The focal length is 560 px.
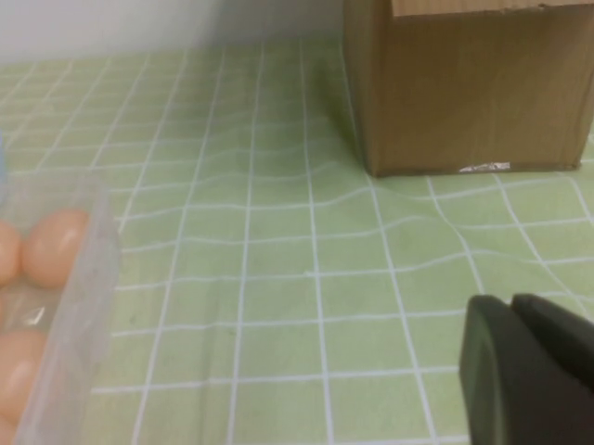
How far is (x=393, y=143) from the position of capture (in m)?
0.421

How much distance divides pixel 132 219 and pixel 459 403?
0.881 ft

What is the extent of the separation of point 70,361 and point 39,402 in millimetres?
40

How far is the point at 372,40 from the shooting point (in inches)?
14.91

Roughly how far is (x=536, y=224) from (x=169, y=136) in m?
0.327

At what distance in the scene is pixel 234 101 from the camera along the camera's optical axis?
0.577 metres

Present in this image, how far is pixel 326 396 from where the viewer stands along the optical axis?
0.282m

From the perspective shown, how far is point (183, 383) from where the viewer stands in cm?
29.8

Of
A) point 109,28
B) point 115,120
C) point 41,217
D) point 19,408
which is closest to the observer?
point 19,408

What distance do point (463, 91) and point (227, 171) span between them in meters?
0.194

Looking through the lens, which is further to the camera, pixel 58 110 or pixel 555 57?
pixel 58 110

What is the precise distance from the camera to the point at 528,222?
382 millimetres

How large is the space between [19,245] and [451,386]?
26.6 cm

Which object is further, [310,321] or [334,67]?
[334,67]

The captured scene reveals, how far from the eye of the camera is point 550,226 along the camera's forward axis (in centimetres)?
37.6

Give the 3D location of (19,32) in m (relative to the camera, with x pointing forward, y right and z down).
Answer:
(0.710, -0.338, -0.247)

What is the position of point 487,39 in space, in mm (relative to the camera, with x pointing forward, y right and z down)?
(369, 129, -124)

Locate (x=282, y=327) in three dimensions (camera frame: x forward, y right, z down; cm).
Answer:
(32.2, -0.4, 5.7)

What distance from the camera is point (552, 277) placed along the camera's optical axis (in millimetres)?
336

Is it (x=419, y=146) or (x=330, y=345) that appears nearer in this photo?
(x=330, y=345)

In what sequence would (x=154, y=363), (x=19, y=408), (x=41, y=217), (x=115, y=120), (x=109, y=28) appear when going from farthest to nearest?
(x=109, y=28) > (x=115, y=120) > (x=41, y=217) > (x=154, y=363) > (x=19, y=408)

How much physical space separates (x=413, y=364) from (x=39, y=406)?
178 mm

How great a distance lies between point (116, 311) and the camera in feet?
1.140
